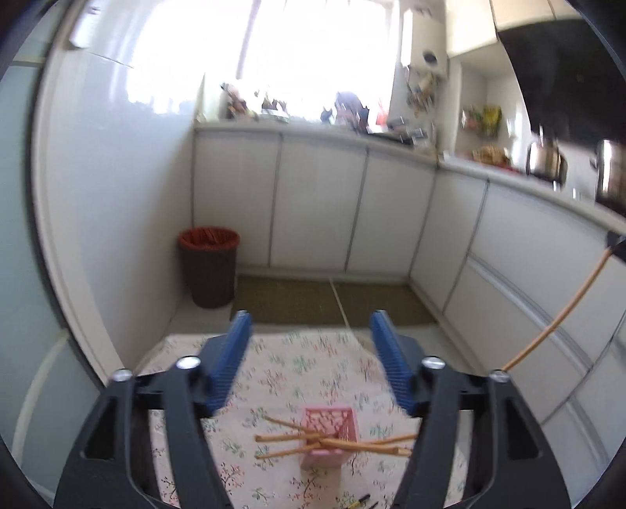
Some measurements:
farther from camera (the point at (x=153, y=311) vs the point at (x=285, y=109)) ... point at (x=285, y=109)
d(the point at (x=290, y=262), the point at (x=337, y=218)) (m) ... 0.335
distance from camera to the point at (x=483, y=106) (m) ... 1.159
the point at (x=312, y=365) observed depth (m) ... 0.475
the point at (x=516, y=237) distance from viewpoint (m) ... 0.624
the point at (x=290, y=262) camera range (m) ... 1.263
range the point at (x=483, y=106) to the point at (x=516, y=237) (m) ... 1.260
